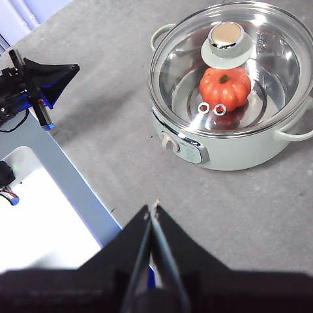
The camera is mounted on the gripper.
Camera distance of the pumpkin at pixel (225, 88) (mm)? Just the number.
457

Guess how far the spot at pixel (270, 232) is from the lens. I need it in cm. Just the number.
45.6

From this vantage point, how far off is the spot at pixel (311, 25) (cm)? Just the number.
59.7

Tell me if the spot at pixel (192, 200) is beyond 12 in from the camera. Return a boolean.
True

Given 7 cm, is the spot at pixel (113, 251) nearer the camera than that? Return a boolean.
False

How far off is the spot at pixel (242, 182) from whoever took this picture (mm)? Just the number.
497

